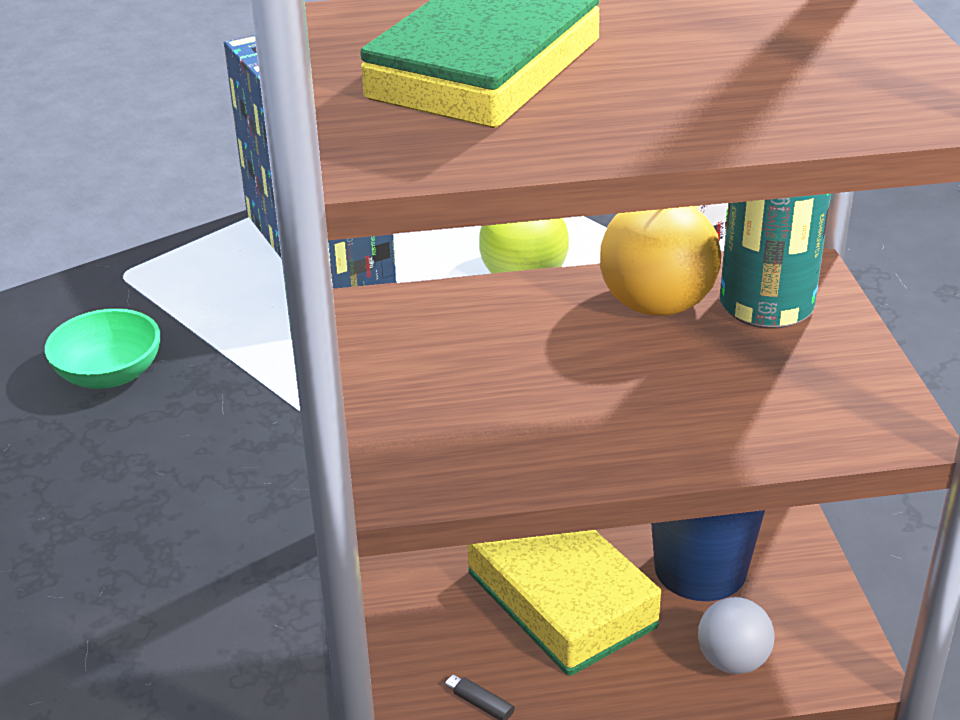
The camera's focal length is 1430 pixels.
Range to the plug at 480,697?
(A) 0.797 m
(B) 1.559 m
=> A
Please compute the straight-line distance between the bowl at 103,348 and the ball at 736,635.
(A) 0.561 m
(B) 0.330 m
(C) 0.194 m
=> A
Depth comparison between the bowl at 103,348 and the sponge at 568,594: which is farther?
(A) the bowl
(B) the sponge
=> A
Which is nearer in depth, point 776,55 or point 408,553?
(A) point 408,553
(B) point 776,55
=> B
